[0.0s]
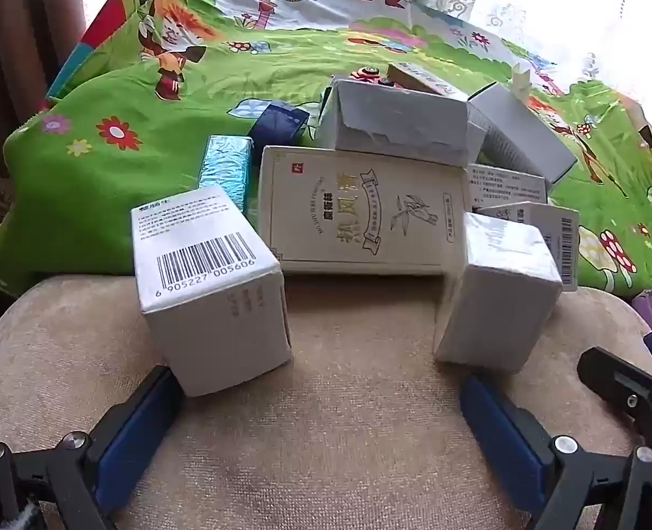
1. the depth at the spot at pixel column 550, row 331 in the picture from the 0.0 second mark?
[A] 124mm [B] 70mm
A
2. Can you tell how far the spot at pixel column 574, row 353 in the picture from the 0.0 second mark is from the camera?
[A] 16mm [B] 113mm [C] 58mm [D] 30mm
B
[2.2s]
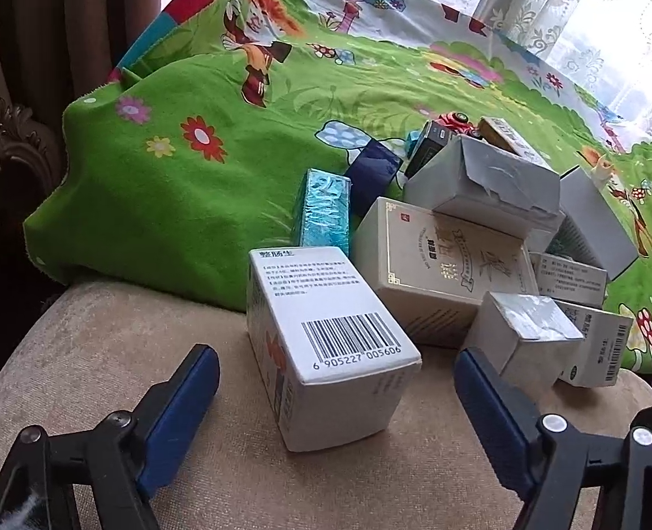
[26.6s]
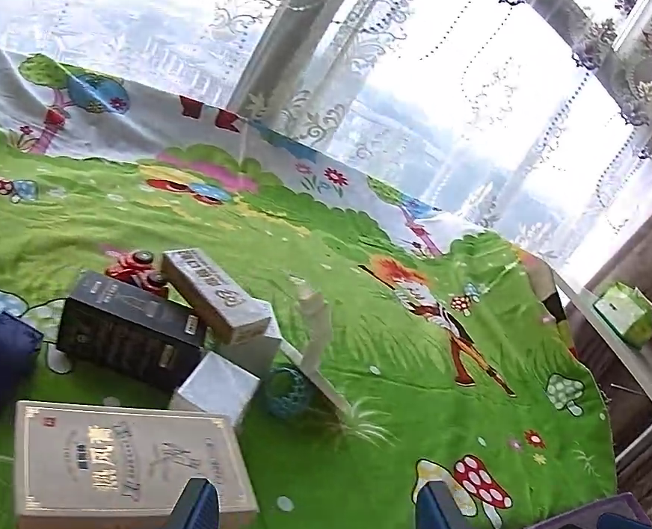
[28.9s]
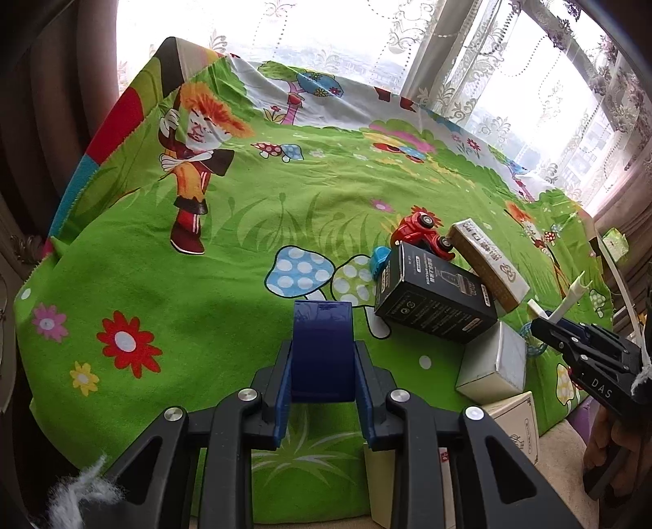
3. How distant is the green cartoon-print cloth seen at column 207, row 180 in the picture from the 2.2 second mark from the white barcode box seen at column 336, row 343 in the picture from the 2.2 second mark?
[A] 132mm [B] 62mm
A
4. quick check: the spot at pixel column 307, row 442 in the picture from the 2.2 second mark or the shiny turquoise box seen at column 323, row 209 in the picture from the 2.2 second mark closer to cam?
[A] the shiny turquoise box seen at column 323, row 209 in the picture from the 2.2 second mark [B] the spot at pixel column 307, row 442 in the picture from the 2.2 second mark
B
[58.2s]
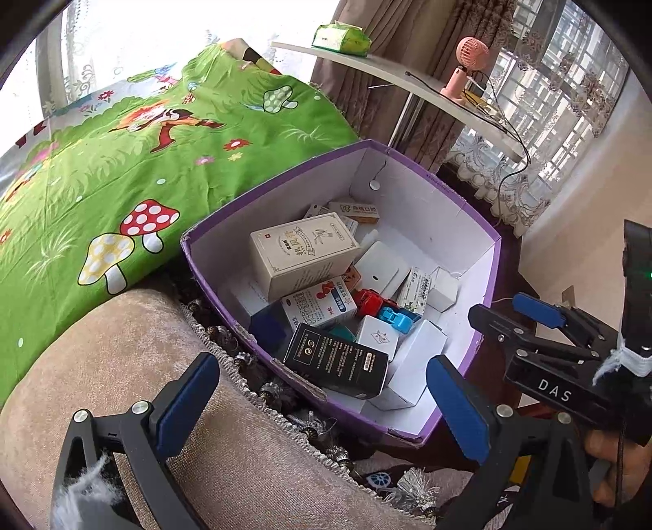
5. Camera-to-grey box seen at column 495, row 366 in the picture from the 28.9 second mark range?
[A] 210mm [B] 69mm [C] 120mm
C
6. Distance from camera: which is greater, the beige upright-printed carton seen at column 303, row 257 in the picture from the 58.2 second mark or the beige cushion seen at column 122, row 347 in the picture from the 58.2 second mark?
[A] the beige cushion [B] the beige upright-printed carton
B
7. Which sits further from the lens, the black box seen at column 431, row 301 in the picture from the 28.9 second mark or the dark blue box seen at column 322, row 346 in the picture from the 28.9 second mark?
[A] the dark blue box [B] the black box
B
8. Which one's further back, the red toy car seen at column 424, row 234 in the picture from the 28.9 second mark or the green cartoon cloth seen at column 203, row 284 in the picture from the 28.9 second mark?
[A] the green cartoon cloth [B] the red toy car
B
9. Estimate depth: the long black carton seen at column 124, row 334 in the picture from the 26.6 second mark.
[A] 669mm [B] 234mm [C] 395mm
B
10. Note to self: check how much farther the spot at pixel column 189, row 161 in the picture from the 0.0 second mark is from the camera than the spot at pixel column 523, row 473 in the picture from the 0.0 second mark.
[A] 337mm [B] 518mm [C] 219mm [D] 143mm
D
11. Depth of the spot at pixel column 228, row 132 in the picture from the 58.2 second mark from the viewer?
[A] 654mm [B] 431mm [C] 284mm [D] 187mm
C
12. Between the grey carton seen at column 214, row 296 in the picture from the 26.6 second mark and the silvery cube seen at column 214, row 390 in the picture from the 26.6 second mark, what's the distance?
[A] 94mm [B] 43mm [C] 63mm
C
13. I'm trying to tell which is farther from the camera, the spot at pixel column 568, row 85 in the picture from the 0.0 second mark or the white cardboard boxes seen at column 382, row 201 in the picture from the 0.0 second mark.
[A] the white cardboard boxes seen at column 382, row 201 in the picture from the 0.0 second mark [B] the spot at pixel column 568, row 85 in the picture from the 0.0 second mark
B
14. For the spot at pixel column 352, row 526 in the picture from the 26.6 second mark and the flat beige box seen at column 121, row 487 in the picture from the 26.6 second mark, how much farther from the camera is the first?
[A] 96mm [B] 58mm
A
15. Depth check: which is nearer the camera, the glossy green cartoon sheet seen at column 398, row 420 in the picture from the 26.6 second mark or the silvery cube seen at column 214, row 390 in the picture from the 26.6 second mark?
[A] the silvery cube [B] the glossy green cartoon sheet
A
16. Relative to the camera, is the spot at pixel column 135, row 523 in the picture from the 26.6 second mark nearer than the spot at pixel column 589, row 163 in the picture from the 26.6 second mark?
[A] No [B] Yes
B
